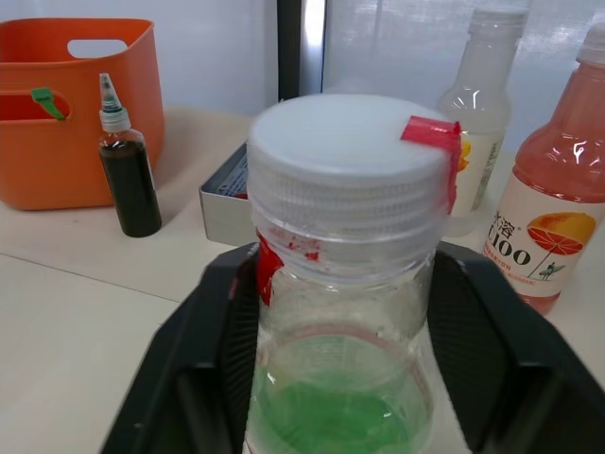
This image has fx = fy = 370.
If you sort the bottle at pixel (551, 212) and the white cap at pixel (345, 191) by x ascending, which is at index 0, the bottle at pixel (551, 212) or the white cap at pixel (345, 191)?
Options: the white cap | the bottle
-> the white cap
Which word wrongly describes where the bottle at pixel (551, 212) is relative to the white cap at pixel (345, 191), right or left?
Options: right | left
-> left
